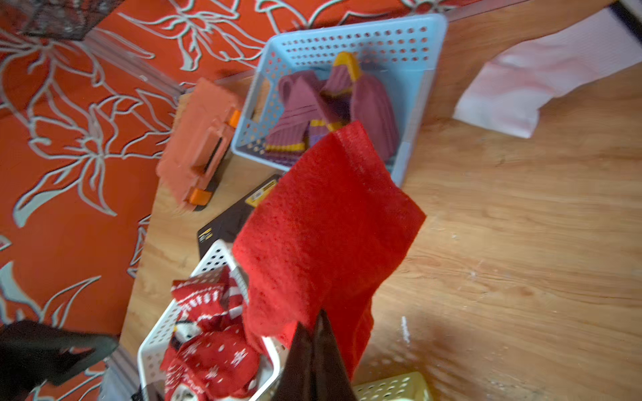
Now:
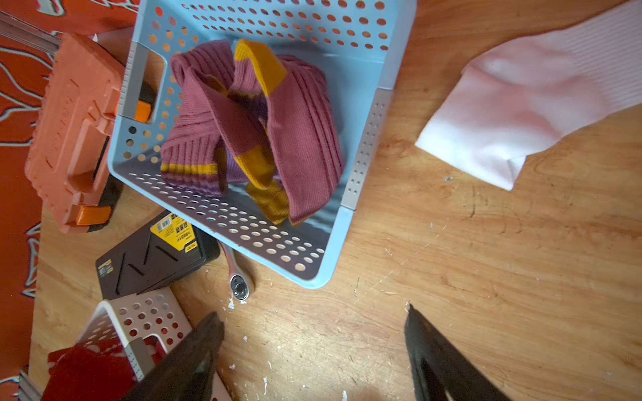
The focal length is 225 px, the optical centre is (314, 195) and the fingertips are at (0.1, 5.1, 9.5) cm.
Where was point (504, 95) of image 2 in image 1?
[514, 74]
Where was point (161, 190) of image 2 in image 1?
[269, 158]
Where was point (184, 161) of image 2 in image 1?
[282, 143]
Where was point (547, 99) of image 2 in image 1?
[548, 73]
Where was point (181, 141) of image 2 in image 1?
[283, 128]
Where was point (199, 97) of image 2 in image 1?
[302, 95]
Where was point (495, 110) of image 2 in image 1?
[508, 83]
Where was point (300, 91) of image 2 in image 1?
[370, 85]
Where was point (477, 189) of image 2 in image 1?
[504, 144]
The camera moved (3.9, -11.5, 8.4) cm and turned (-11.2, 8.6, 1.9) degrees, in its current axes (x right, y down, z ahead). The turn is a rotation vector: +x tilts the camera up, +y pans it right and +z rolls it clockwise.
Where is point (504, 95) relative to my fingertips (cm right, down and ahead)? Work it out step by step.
Match in image 1: (514, 74)
Lens distortion: small, but non-square pixels can throw off triangulation
Estimated depth ≈ 17.5 cm
Right of the camera ≈ 14.9 cm
Down from the camera ≈ -7.3 cm
From the fingertips = (right, down, depth) − fingertips = (14.9, -7.3, 17.5) − (0.1, 5.1, 9.5) = (14.8, -12.4, 8.0) cm
If I closed now, would that point be between the fingertips? no
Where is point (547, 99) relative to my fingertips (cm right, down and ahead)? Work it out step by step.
Match in image 1: (548, 73)
Lens distortion: small, but non-square pixels can throw off triangulation
Estimated depth ≈ 17.1 cm
Right of the camera ≈ 17.9 cm
Down from the camera ≈ -6.8 cm
From the fingertips = (right, down, depth) − fingertips = (17.9, -6.8, 17.1) − (0.1, 5.1, 9.5) = (17.8, -11.9, 7.6) cm
If I closed now, would that point be between the fingertips? no
